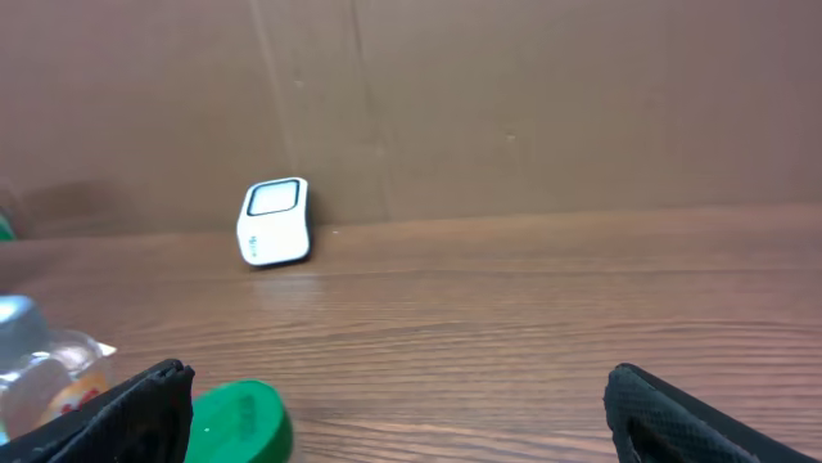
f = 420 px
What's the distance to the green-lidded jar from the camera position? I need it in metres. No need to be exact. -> 0.22
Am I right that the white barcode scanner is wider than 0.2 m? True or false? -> false
